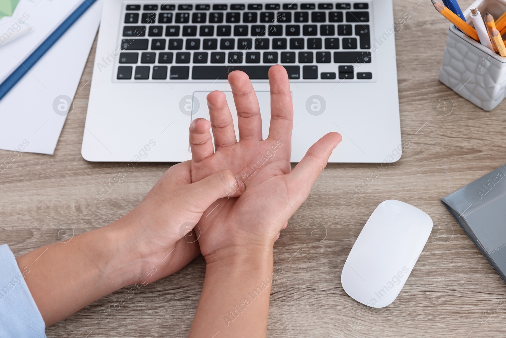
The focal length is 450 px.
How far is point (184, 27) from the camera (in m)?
0.530
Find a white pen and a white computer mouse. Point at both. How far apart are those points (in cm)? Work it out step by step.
White pen: at (480, 28), depth ~ 42.3 cm
White computer mouse: at (385, 253), depth ~ 41.1 cm
Offset across the image ~ 22.8 cm
Depth offset = 42.3 - 41.1 = 1.2 cm
Straight-line distance = sqrt(offset across the image**2 + depth offset**2) = sqrt(22.8**2 + 1.2**2) = 22.8 cm
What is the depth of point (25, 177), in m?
0.500
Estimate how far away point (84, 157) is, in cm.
49.2
